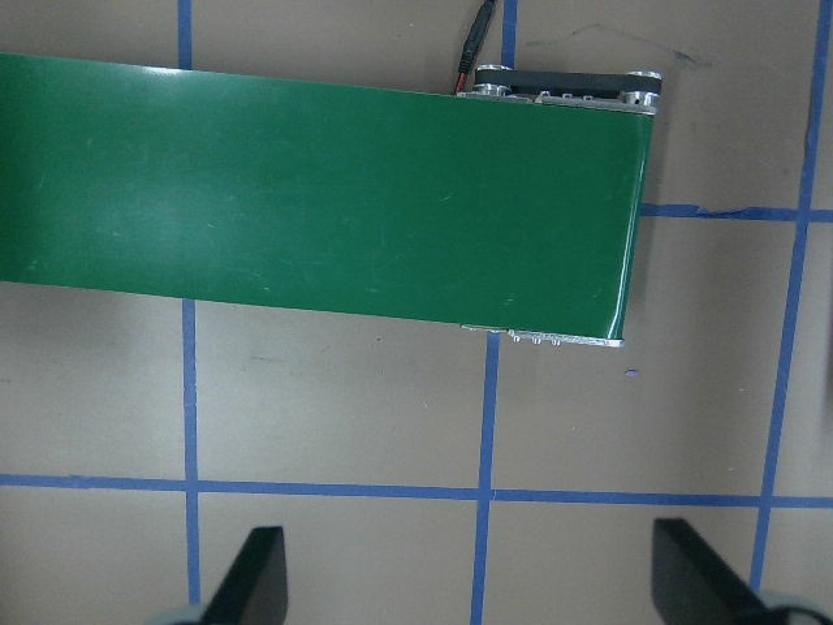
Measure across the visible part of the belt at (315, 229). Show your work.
Actual size ≈ 14.8 cm
Endpoints: (309, 308), (327, 85)
Apparent size = √((327 - 309)² + (308 - 85)²) = 224 px
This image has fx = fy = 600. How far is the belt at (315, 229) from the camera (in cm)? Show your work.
Depth = focal length × actual size / apparent size = 600 × 14.8 / 224 = 39.6 cm
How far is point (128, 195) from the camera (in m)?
0.402
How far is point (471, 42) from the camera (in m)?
0.441
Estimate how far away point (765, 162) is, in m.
0.463
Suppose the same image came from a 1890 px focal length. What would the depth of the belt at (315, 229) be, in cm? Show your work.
Depth = focal length × actual size / apparent size = 1890 × 14.8 / 224 = 124.9 cm
